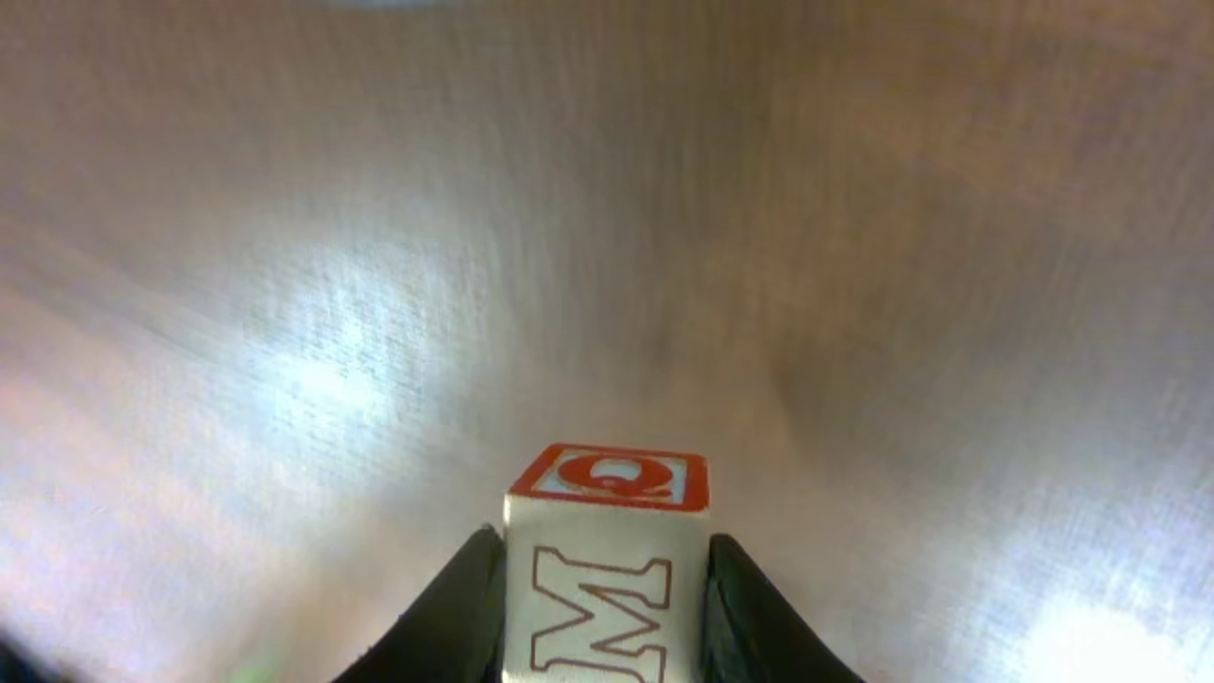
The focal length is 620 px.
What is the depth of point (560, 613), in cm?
8.4
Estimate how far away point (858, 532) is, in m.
0.130
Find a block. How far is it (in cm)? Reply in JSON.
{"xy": [604, 503], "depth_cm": 8.4}
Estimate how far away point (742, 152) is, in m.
0.114
